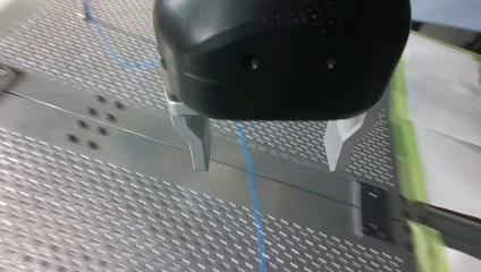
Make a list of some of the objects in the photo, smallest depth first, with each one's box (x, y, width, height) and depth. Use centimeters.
green tape strip: [391, 61, 58, 211]; 53.8 cm
black rectangular plastic part: [0, 62, 23, 32]; 54.3 cm
black rectangular plastic part: [361, 184, 32, 59]; 56.7 cm
blue string: [83, 0, 76, 70]; 65.1 cm

